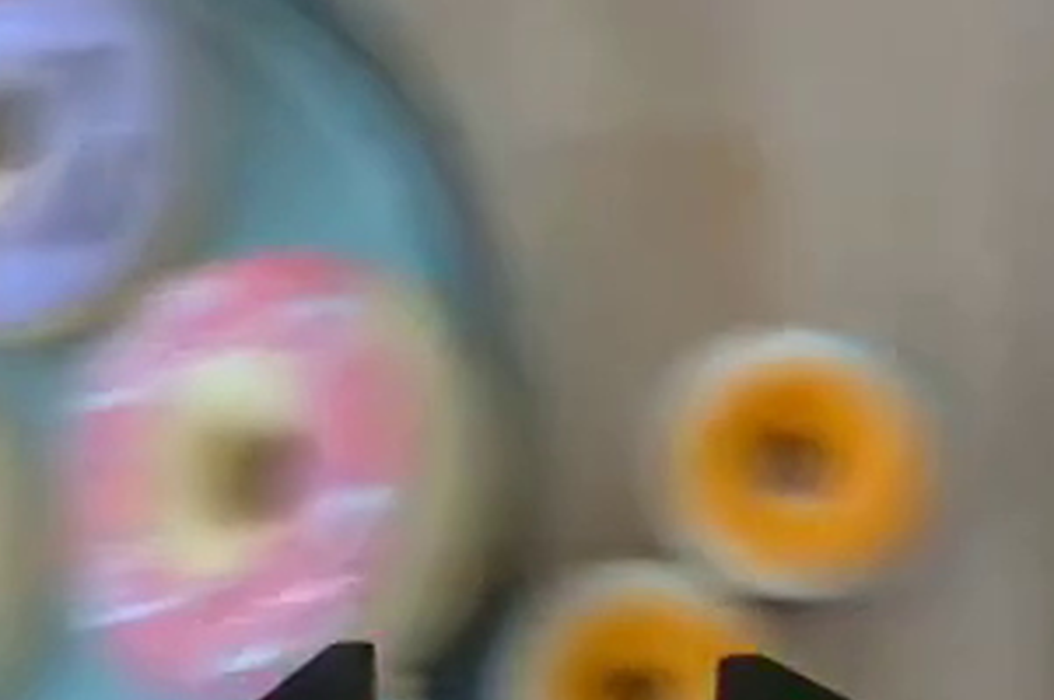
To centre the orange-frosted donut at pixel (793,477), which direction would be counterproductive to pan, right or left?

left

Should a person facing the camera turn left to look at the orange-frosted donut?

yes

